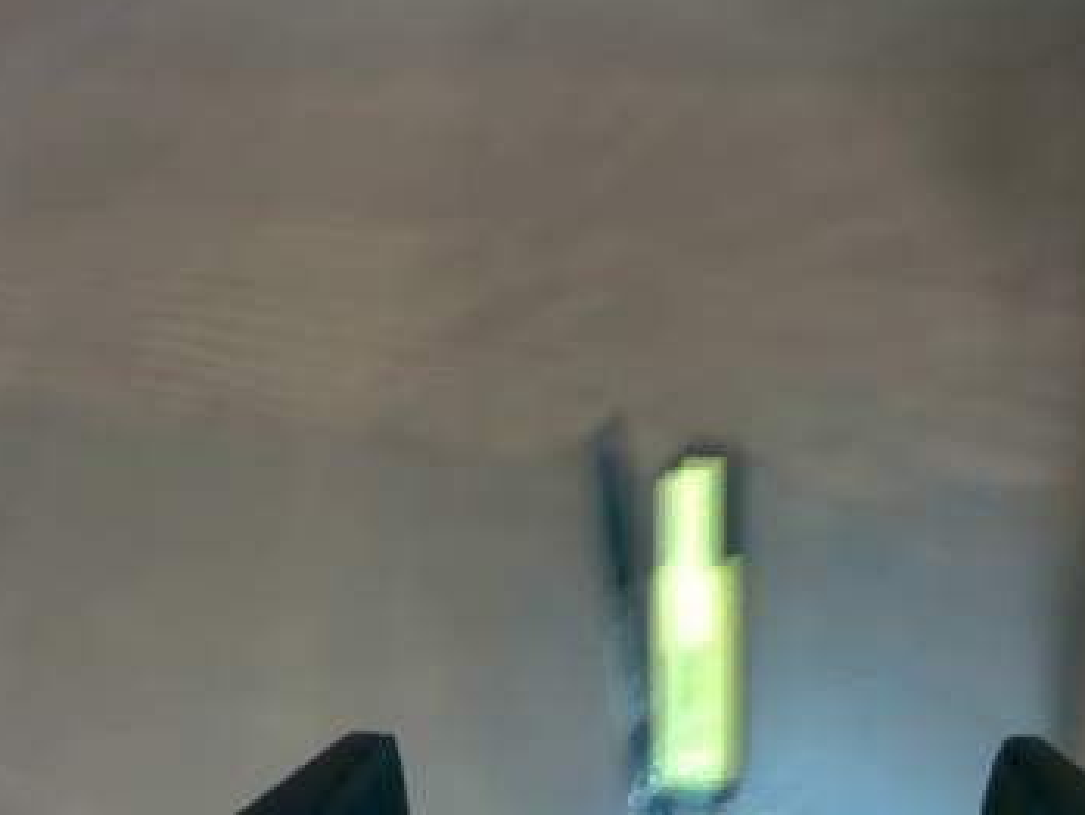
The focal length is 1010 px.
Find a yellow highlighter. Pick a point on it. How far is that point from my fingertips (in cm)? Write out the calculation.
Where the fingertips would meet: at (676, 788), depth ≈ 9.5 cm
Yellow highlighter: at (694, 645), depth ≈ 34.0 cm
Forward = object depth - fingertip depth = 34.0 - 9.5 = 24.5 cm
Right of the fingertips ≈ 0.4 cm
Down from the fingertips ≈ 3.8 cm
Straight-line distance = √(forward² + right² + down²) = √(24.5² + 0.4² + 3.8²) = 24.8 cm
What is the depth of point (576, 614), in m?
0.37
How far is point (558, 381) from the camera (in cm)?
37.5
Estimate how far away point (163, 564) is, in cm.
41.9
